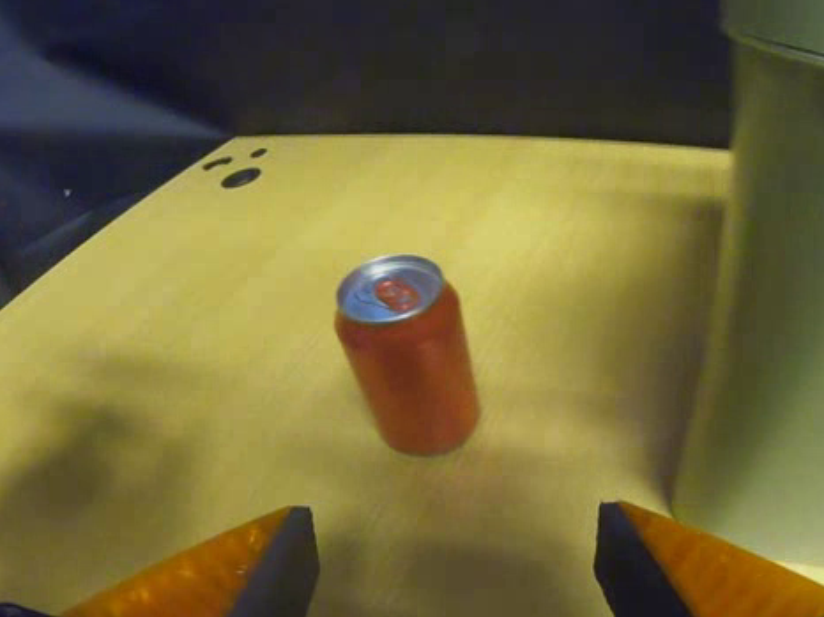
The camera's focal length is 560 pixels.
The physical width of the can at pixel (402,336) comes out to 5.6 centimeters.
